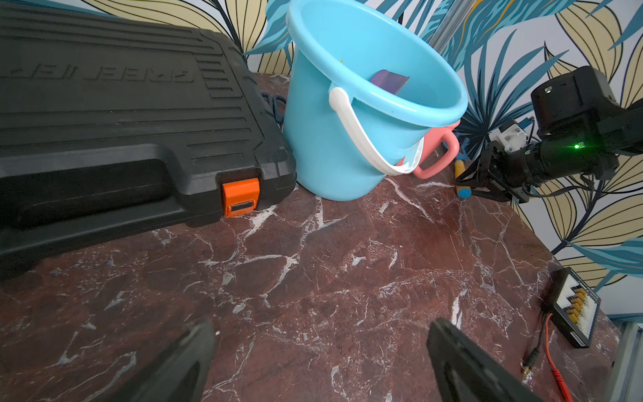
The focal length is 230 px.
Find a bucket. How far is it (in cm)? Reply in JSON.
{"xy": [320, 157], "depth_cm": 27.6}
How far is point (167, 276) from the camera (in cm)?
22.5
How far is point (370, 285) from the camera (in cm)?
29.7
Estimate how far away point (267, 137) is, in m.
0.26
